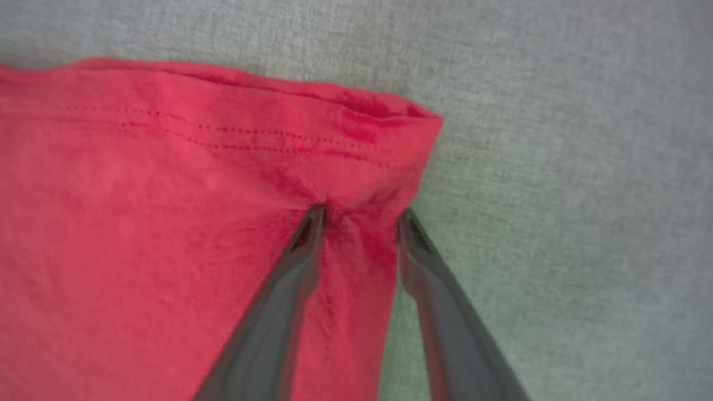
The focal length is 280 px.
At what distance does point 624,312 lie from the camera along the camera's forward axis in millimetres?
116

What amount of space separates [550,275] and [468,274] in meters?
0.036

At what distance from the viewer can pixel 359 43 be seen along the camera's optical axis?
0.316ft

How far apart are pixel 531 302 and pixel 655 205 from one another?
6.4cm

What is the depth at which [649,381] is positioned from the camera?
0.125 meters

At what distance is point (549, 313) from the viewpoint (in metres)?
0.117

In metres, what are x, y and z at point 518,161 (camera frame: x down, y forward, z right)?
(-0.014, 0.103, 0.062)

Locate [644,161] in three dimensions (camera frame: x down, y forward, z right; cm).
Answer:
(-1.5, 10.2, 11.3)

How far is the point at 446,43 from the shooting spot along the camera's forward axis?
0.096 metres

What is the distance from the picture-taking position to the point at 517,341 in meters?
0.120

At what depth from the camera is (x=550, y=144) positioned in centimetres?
10.2

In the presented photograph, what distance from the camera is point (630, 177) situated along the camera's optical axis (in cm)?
10.3

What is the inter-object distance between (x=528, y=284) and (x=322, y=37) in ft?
0.422

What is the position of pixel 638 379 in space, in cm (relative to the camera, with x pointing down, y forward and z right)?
(8.9, 12.5, 13.9)

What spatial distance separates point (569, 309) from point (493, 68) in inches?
4.22

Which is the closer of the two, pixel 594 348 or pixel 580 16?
pixel 580 16

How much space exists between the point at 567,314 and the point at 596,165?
0.066 m

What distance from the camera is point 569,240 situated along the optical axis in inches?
4.31

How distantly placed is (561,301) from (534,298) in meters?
0.013

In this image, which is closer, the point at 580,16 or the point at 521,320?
the point at 580,16

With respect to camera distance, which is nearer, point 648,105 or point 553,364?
point 648,105
